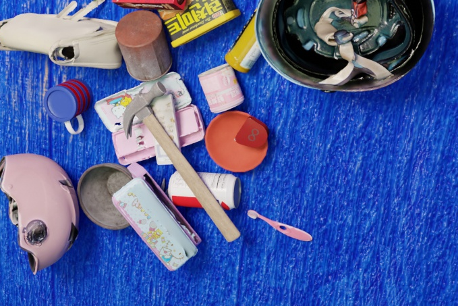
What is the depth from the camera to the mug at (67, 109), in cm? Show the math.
Opposite edges: (71, 79), (71, 134)
Actual size parallel to the image plane ≈ 11.3 cm
Apparent size = 134 − 79 = 55 px
Focal length ≈ 620 px
Distance = focal length × actual size / apparent size = 620 × 11.3 / 55 = 127.4 cm
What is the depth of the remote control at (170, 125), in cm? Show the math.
Opposite edges: (163, 95), (168, 164)
Actual size parallel to the image plane ≈ 13.5 cm
Apparent size = √((168 − 163)² + (164 − 95)²) = 69 px
Distance = focal length × actual size / apparent size = 620 × 13.5 / 69 = 121.3 cm
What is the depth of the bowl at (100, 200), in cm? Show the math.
Opposite edges: (105, 163), (105, 228)
Actual size parallel to the image plane ≈ 13.8 cm
Apparent size = 228 − 163 = 65 px
Distance = focal length × actual size / apparent size = 620 × 13.8 / 65 = 131.6 cm
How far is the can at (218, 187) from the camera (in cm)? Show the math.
Opposite edges: (167, 187), (241, 192)
Actual size parallel to the image plane ≈ 14.6 cm
Apparent size = √((241 − 167)² + (192 − 187)²) = 74 px
Distance = focal length × actual size / apparent size = 620 × 14.6 / 74 = 122.3 cm
